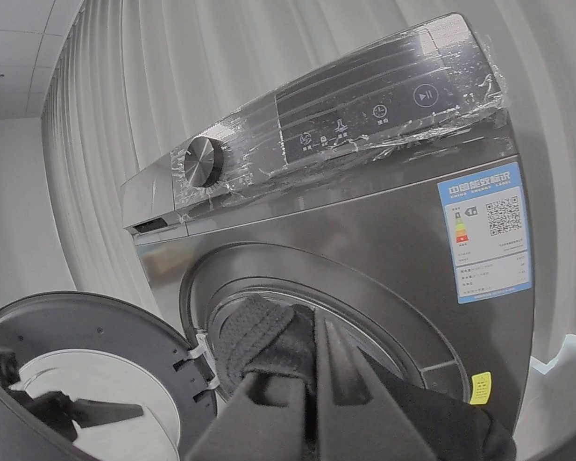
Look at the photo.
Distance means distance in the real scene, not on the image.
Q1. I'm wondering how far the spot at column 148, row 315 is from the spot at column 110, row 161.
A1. 1319 millimeters

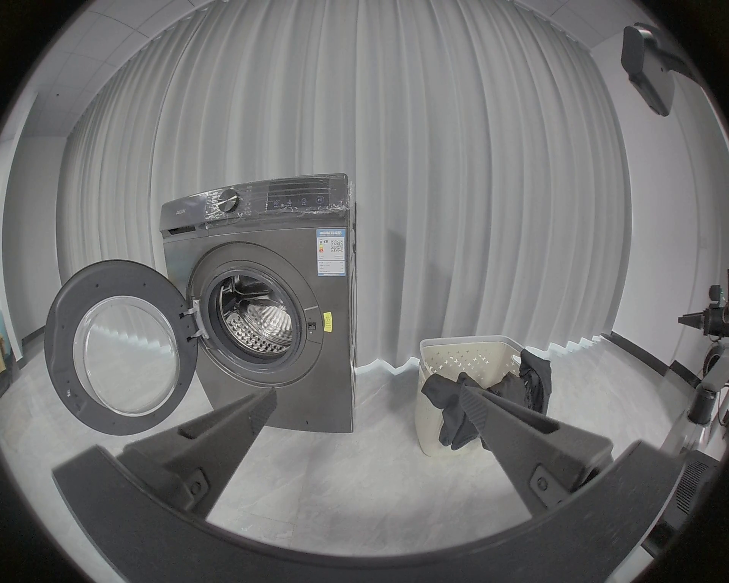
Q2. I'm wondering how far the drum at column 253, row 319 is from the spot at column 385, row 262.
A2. 670 millimeters

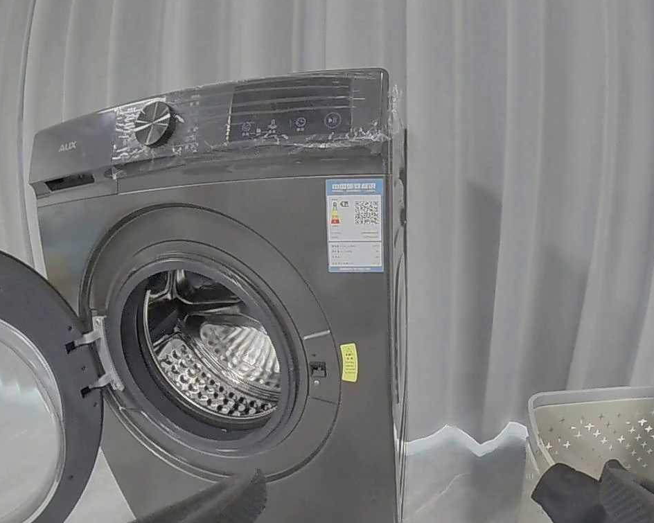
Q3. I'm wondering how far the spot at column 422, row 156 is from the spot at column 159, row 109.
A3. 551 millimeters

